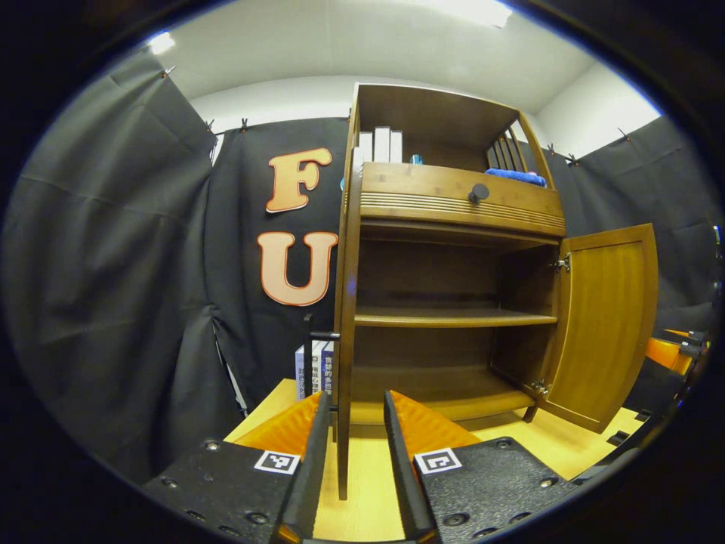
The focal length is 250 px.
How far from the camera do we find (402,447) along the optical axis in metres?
0.072

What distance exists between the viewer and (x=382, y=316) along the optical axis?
51.6cm

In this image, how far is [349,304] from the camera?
200mm

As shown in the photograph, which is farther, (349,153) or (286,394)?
(286,394)

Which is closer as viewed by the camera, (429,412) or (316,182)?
(429,412)

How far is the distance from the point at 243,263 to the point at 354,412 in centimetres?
77.7

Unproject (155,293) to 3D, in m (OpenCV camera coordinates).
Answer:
(-0.658, 0.074, 0.556)

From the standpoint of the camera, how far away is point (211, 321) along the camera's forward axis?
32.57 inches

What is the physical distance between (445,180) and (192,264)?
905mm

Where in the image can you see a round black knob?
(478, 193)

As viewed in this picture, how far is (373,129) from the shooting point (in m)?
0.848

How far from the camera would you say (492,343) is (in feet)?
2.632

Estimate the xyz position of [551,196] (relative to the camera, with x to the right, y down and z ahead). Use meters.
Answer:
(0.509, -0.234, 0.471)

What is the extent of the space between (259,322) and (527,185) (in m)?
1.099

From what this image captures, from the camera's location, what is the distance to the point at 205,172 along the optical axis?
0.833 metres

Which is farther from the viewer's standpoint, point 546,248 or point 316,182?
point 316,182

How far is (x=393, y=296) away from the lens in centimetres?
80.9

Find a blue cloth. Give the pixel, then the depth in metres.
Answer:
[514,175], 0.513 metres

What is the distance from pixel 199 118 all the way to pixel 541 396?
1.714 m
